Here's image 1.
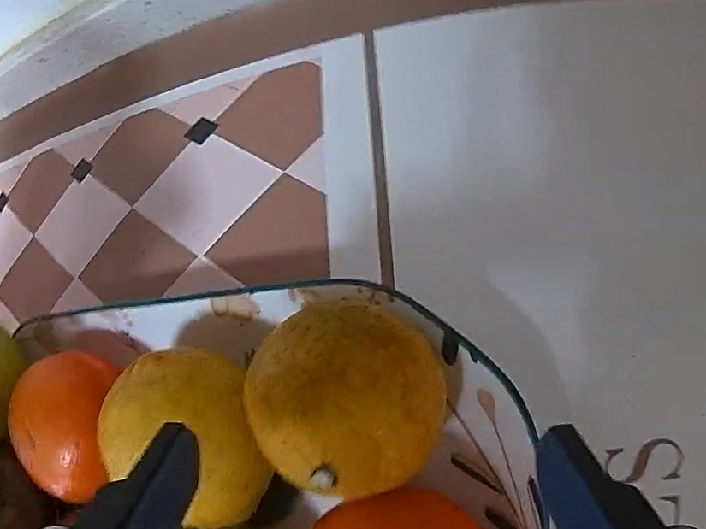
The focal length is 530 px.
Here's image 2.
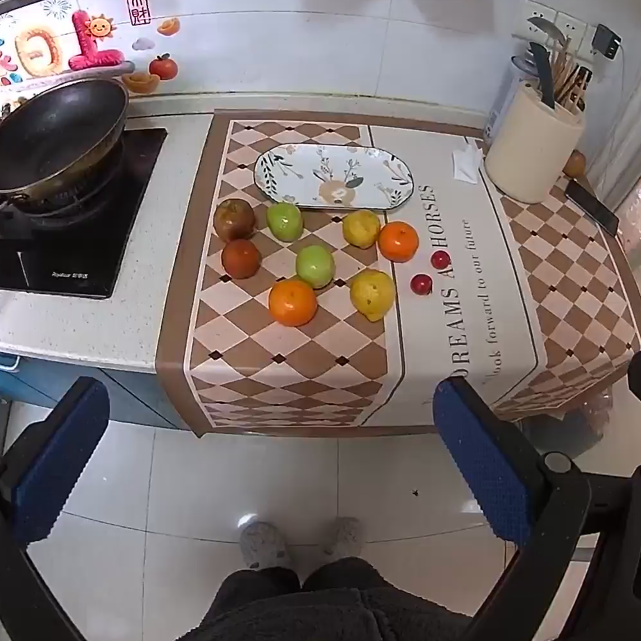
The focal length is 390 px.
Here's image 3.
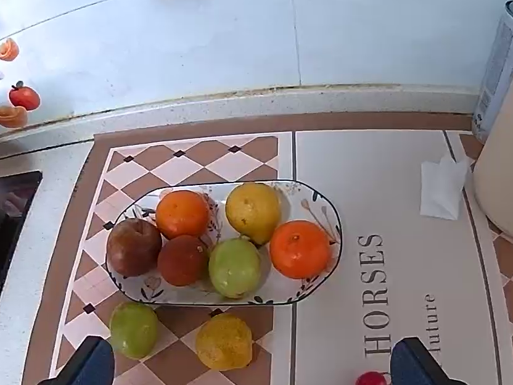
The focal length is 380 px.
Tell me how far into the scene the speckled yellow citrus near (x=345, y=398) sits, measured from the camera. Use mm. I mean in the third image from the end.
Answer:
128 mm.
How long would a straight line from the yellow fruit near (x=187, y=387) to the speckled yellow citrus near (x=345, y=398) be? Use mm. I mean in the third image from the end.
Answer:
53 mm.
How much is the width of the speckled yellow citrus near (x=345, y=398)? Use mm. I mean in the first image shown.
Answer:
55 mm.
